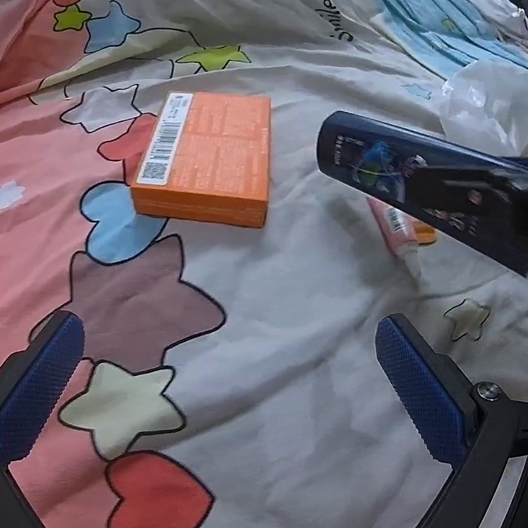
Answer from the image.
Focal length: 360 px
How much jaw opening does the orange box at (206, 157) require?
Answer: 7.3 cm.
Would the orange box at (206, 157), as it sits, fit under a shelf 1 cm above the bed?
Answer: No.
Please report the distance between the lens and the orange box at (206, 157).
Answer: 20.5 cm.
